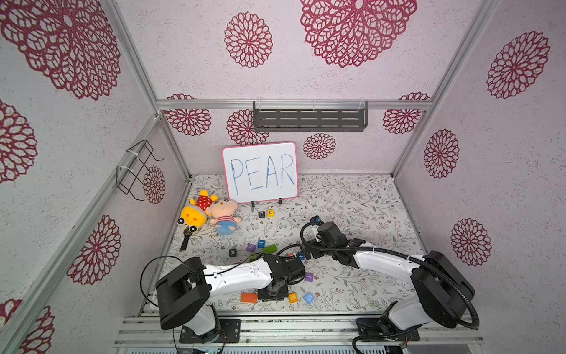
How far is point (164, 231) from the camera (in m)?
1.06
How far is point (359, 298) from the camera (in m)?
0.83
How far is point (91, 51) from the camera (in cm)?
64.5
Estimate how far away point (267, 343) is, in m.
0.73
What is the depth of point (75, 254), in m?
0.56
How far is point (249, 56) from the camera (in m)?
0.82
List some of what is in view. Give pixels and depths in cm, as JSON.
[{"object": "yellow red plush toy", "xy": [194, 215], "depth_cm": 98.4}, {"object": "pink framed whiteboard", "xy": [261, 172], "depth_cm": 106.2}]
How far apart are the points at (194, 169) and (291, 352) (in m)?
1.00
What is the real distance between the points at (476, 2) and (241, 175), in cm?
103.4
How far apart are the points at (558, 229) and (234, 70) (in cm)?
108.8
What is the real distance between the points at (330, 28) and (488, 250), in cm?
91.2
